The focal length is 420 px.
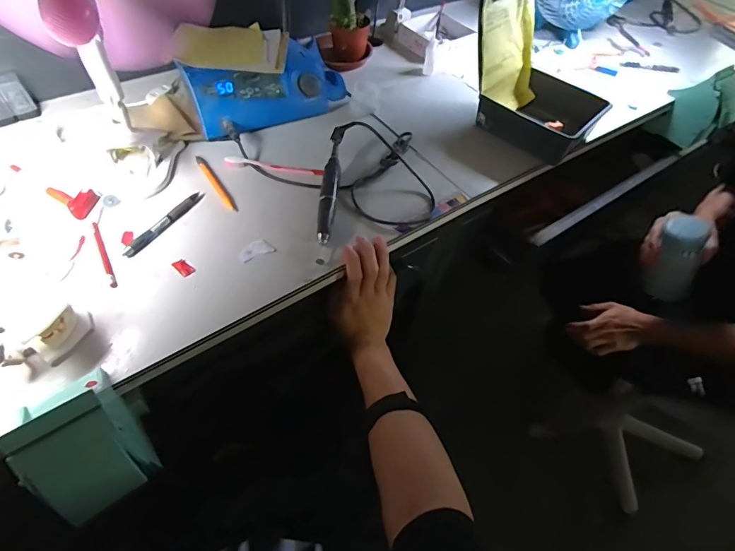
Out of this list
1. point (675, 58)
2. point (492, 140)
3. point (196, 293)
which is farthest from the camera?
point (675, 58)

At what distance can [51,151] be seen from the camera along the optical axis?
1.954 ft

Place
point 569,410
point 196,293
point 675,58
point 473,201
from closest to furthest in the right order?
point 196,293
point 473,201
point 675,58
point 569,410

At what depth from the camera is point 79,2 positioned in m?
0.41

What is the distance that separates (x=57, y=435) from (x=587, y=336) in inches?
31.56

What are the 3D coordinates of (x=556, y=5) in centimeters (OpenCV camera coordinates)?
(39.9, -57.0, 88.8)

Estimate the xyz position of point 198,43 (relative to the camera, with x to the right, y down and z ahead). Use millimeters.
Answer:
(-253, -347, 629)

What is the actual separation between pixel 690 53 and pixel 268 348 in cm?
116.8

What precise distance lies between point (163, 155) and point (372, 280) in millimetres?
355

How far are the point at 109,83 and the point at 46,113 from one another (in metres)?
0.23

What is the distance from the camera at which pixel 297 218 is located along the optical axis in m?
0.57

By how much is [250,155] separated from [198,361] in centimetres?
31.1

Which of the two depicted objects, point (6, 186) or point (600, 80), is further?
point (600, 80)

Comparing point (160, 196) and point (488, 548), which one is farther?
point (488, 548)

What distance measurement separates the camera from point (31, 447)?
1.138 ft

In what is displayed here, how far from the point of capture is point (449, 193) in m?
0.62

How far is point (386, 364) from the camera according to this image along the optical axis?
557 mm

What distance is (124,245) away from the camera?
20.87 inches

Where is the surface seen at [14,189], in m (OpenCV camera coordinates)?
(-0.464, -0.113, 0.553)

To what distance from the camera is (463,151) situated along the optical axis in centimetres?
69.8

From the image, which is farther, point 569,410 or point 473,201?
point 569,410

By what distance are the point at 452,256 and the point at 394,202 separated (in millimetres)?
230

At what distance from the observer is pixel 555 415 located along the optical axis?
114.2 cm
